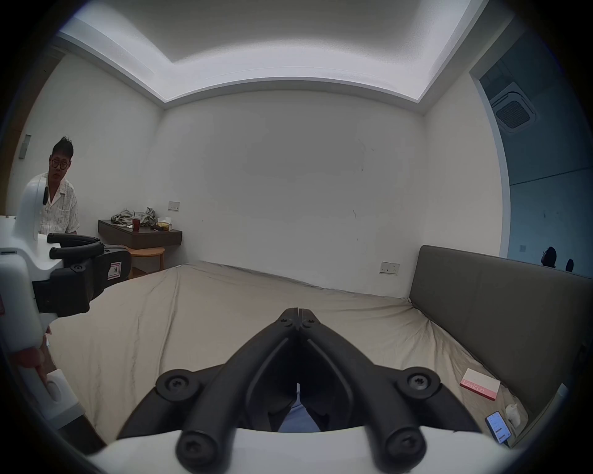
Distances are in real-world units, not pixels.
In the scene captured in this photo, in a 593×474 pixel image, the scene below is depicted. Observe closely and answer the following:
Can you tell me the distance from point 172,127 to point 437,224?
3055 millimetres

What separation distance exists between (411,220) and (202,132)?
227.9 centimetres

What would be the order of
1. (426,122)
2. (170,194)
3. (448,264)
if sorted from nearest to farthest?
(448,264) → (426,122) → (170,194)

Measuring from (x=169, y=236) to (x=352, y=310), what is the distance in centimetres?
169.9

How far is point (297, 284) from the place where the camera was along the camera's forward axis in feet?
4.66

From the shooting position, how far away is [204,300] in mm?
843

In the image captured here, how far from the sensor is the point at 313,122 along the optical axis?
1.40 metres

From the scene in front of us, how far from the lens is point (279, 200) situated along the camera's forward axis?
4.789ft

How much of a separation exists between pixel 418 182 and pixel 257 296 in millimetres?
1640

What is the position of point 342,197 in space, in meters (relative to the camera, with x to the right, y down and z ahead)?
(0.379, -0.327, 1.399)

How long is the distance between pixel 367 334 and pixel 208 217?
1.59 m

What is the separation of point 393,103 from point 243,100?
157.2 cm

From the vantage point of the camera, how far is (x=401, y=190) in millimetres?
1331

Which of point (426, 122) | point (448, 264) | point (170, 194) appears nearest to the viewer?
point (448, 264)

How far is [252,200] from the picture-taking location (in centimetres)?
148.8

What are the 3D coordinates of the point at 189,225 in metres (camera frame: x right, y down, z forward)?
(-1.083, -0.120, 1.582)

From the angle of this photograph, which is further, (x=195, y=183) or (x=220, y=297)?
(x=195, y=183)

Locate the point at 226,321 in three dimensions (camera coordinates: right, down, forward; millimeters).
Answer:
(-318, 386, 707)

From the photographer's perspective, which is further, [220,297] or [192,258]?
[192,258]

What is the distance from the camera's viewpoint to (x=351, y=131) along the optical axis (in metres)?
1.36

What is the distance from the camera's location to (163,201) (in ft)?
5.32

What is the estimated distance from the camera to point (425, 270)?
113.9cm
